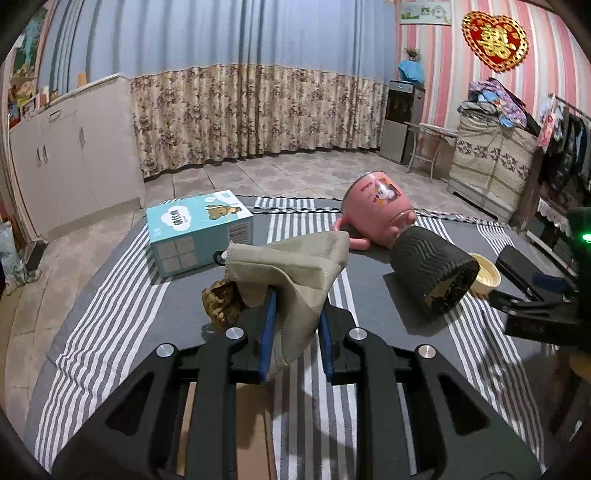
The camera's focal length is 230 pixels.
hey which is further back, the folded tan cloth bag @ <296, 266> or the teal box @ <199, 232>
teal box
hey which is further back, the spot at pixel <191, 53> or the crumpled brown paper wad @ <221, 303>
spot at pixel <191, 53>
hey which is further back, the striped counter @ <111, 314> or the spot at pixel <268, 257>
striped counter @ <111, 314>
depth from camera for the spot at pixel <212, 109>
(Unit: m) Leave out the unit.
1.728
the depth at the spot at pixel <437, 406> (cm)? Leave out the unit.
3.8
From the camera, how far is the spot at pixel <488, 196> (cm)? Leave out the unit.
146.1
